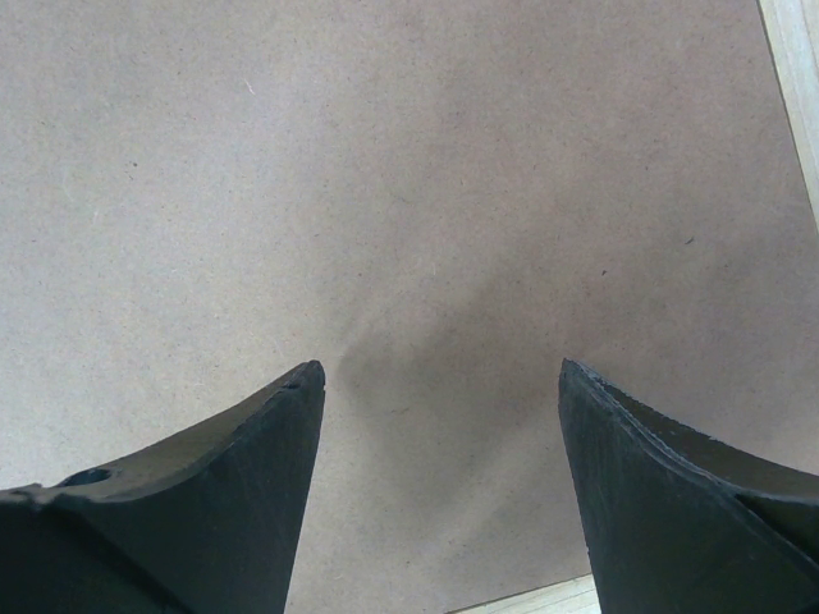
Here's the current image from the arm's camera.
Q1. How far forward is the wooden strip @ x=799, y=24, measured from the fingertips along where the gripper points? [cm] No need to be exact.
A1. 7 centimeters

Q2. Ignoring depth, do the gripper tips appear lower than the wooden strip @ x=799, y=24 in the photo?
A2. yes

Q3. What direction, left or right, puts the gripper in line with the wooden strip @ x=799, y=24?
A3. right

